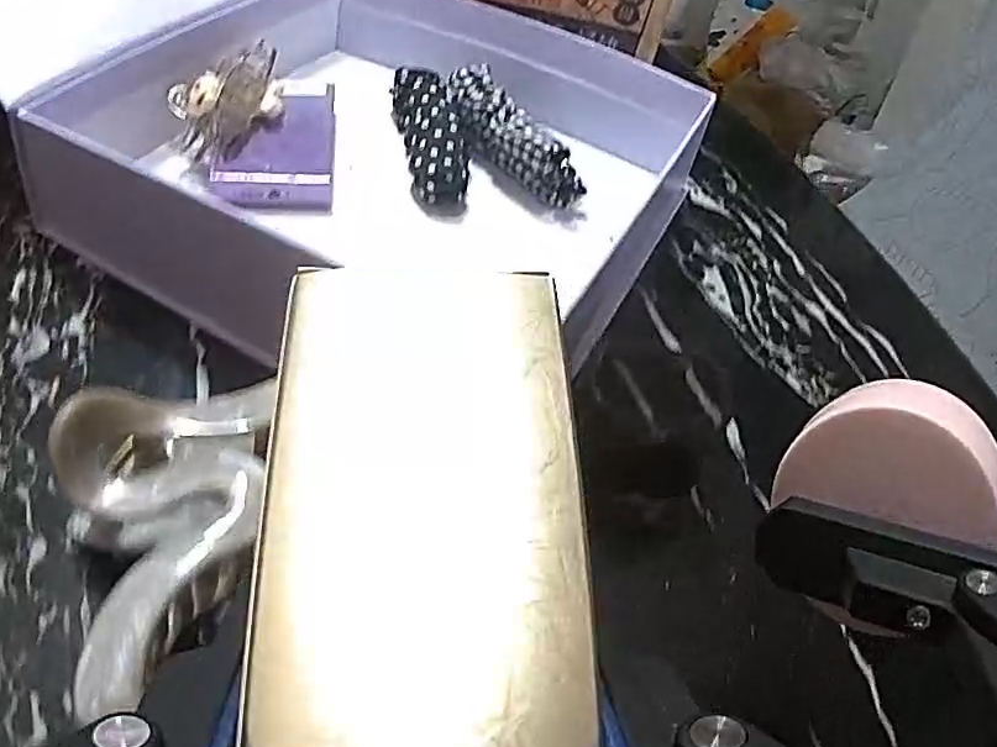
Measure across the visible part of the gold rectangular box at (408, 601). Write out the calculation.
Actual size ≈ 4.3 cm
Opposite edges: (252, 599), (590, 604)
Size in pixels = sqrt((590 - 252)^2 + (604 - 599)^2) = 338 px
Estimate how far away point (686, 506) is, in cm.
23.9
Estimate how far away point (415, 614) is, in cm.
9.1
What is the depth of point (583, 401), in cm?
26.5
